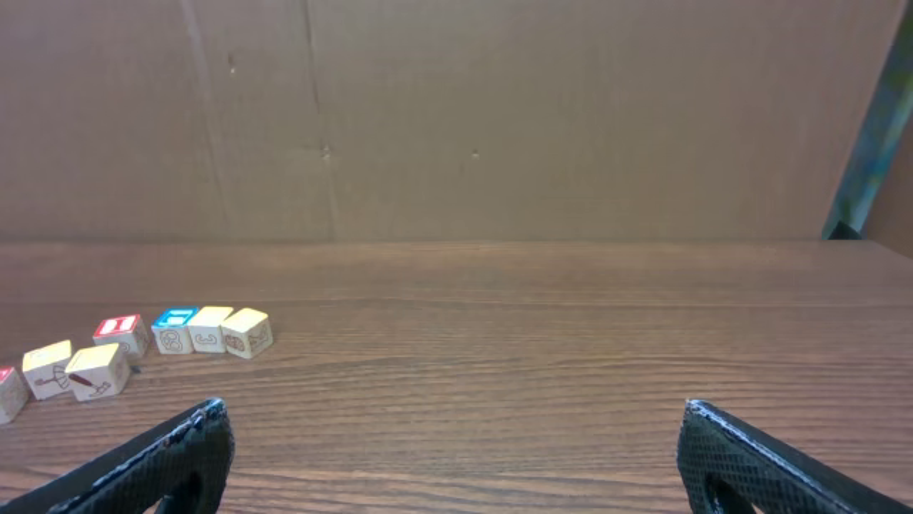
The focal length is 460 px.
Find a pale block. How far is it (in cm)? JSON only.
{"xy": [96, 369], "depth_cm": 35.5}
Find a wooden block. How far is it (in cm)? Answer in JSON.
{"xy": [46, 361], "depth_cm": 35.8}
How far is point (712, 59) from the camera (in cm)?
52.0
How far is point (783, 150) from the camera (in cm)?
56.5
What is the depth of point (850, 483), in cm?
6.2
